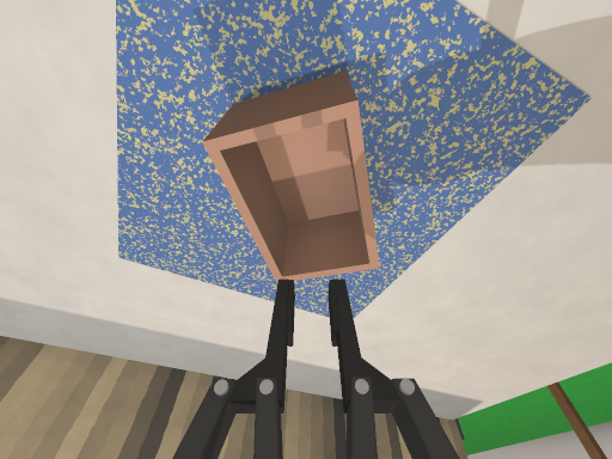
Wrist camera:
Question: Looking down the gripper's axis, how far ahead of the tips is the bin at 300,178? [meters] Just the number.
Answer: 0.130

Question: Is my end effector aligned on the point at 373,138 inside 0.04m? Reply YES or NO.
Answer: NO

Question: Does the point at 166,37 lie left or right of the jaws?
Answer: left

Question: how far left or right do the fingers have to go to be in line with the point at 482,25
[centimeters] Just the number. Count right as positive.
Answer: 10.8

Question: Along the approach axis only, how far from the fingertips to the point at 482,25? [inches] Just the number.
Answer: 5.1

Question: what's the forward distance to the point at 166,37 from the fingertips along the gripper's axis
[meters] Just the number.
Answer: 0.135

